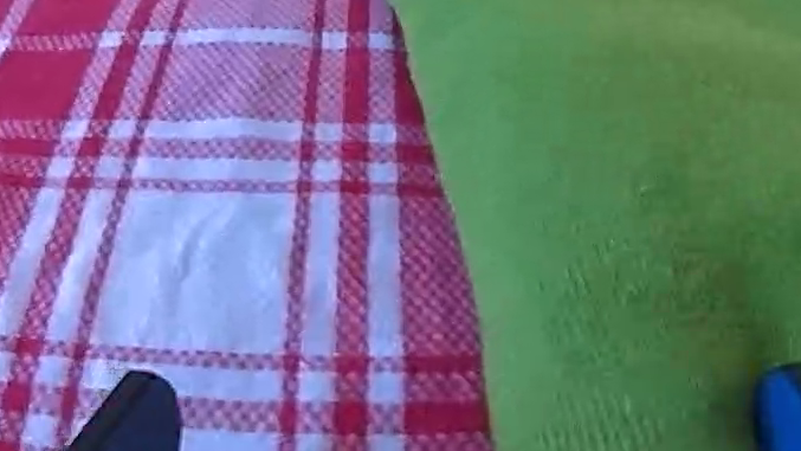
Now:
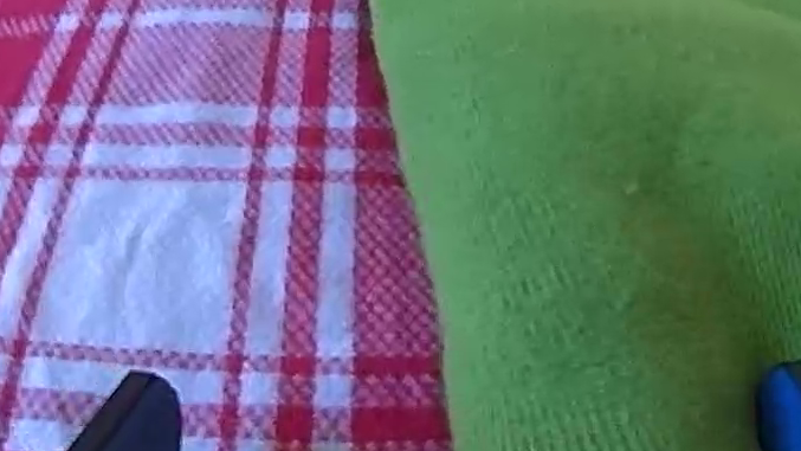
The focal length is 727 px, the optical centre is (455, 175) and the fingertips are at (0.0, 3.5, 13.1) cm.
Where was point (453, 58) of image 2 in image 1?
[486, 80]
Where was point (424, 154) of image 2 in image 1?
[460, 169]
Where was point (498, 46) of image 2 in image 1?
[527, 69]
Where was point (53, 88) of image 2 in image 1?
[100, 103]
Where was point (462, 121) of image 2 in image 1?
[494, 138]
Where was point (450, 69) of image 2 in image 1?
[483, 90]
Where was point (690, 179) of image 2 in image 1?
[704, 195]
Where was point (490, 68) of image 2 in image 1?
[520, 89]
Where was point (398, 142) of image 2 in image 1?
[435, 157]
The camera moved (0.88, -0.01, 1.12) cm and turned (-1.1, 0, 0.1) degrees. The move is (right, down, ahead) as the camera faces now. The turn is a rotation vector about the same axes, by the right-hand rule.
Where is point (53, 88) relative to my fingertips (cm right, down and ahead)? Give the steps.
Match in image 1: (100, 103)
Lens distortion: too large to triangulate
Depth by eye ~ 17.0 cm
Right of the camera ~ -10.6 cm
Down from the camera ~ -2.3 cm
Offset = (right, down, depth) - fingertips = (-10.6, -2.3, 17.0) - (0.0, 3.5, 13.1) = (-10.6, -5.8, 3.9) cm
Is that point where the fingertips would close? no
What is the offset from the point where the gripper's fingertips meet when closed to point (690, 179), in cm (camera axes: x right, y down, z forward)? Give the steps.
Match in image 1: (704, 195)
Lens distortion: too large to triangulate
Depth by eye ~ 12.3 cm
Right of the camera = (x - centre x) * depth / focal length = (690 - 455) * 12.3 / 727 = 4.0 cm
Down from the camera = (y - centre y) * depth / focal length = (179 - 175) * 12.3 / 727 = 0.1 cm
Offset = (right, down, depth) - fingertips = (4.0, 0.1, 12.3) - (0.0, 3.5, 13.1) = (4.0, -3.4, -0.8) cm
Is that point where the fingertips would close? no
